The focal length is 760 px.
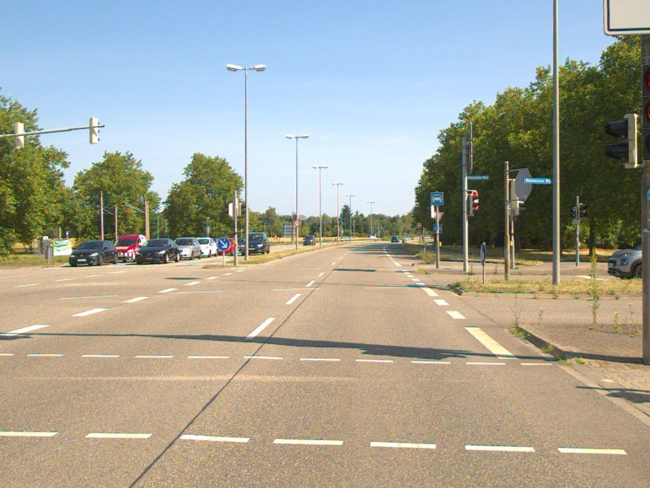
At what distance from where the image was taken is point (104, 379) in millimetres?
8293

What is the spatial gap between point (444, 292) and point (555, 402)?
1403cm

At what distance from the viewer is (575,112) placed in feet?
156

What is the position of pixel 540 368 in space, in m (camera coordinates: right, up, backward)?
(2.55, -1.41, -8.95)

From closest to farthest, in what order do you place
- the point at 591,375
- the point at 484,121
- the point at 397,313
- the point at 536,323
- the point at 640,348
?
the point at 591,375, the point at 640,348, the point at 536,323, the point at 397,313, the point at 484,121

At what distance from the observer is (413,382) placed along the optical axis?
8.01 m

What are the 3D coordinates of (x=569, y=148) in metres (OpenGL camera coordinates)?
(15.79, 5.86, -48.50)

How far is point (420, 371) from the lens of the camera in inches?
342

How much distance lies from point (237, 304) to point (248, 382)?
30.7 ft

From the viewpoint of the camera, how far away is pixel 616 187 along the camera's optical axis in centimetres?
5074

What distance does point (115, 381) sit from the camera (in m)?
8.19

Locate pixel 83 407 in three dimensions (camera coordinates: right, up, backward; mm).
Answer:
(-2134, -1383, -6905)

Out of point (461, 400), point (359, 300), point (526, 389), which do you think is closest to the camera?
point (461, 400)

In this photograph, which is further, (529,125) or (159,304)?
(529,125)

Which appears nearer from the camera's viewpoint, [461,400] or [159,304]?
[461,400]

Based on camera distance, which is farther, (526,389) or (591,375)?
(591,375)

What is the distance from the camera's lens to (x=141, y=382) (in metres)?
8.03

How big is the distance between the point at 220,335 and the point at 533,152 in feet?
175

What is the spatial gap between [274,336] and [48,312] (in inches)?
240

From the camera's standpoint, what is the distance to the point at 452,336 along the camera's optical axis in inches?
469

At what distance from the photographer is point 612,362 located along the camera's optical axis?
929cm

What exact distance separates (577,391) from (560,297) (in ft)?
40.0

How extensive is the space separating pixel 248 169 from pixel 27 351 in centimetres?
3249
